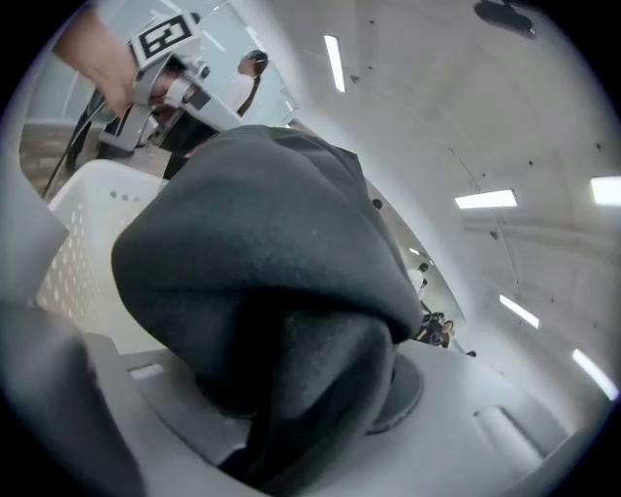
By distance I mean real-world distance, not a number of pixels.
> I'm wondering how far point x=426, y=209 is from point x=314, y=119.
around 344cm
> I'm wondering how far point x=416, y=236 is from point x=427, y=174.
around 148cm
> I'm wondering how far point x=300, y=124 is from point x=426, y=248.
around 441cm
> Can you tell how far point x=426, y=209 is from the camera?
around 278cm
> Distance of point x=314, y=119 from the lens?
around 294cm
> Camera distance of point x=426, y=248?
around 293cm
> Let me know the depth of point x=300, y=124.
around 311cm
